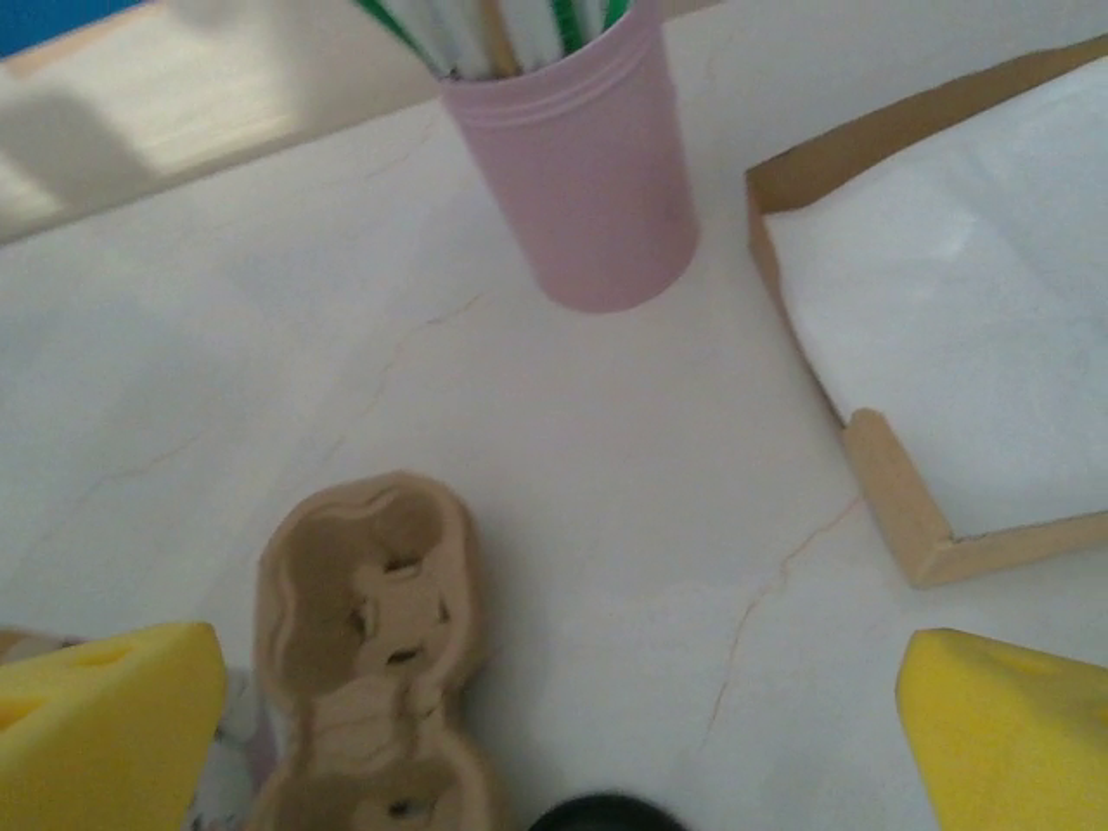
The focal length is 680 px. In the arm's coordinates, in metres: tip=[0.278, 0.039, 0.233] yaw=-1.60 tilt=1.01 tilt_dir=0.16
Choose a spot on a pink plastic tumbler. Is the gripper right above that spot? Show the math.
Pink plastic tumbler: pixel (580, 173)
Where the gripper would land: (712, 750)
Offset right in the image ≈ -0.025 m
Offset up in the image ≈ 0.232 m
Image right, in the arm's axes = (cos(yaw), sin(yaw)) = (cos(-1.60), sin(-1.60)) = (-0.029, -1.000)
Image up, in the arm's axes = (-sin(yaw), cos(yaw)) = (1.000, -0.029)
Move = offset right * image right + offset up * image up = -0.025 * (-0.029, -1.000) + 0.232 * (1.000, -0.029) = (0.233, 0.018) m
New position = tip + move = (0.278, 0.039) + (0.233, 0.018) = (0.511, 0.057) m
Length of the move = sqrt(0.233^2 + 0.018^2) = 0.234 m
Lined up (within 0.02 m)? 0.234 >= 0.02, so no
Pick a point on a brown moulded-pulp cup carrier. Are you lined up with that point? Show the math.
Brown moulded-pulp cup carrier: pixel (367, 648)
Where the gripper would land: (712, 750)
Offset right in the image ≈ -0.156 m
Offset up in the image ≈ 0.045 m
Image right, in the arm's axes = (cos(yaw), sin(yaw)) = (cos(-1.60), sin(-1.60)) = (-0.029, -1.000)
Image up, in the arm's axes = (-sin(yaw), cos(yaw)) = (1.000, -0.029)
Move = offset right * image right + offset up * image up = -0.156 * (-0.029, -1.000) + 0.045 * (1.000, -0.029) = (0.050, 0.155) m
New position = tip + move = (0.278, 0.039) + (0.050, 0.155) = (0.328, 0.194) m
Length of the move = sqrt(0.050^2 + 0.155^2) = 0.163 m
Lined up (within 0.02 m)? 0.163 >= 0.02, so no
